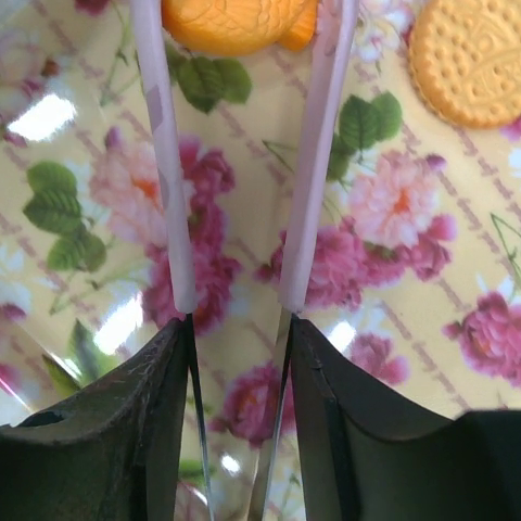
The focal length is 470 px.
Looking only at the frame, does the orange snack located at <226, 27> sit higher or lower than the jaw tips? Higher.
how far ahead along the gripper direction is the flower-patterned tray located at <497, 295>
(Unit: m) 0.017 m.
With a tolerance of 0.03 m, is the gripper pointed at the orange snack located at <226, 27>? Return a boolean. False
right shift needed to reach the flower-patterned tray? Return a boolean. True
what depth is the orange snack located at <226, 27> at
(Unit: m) 0.132 m.
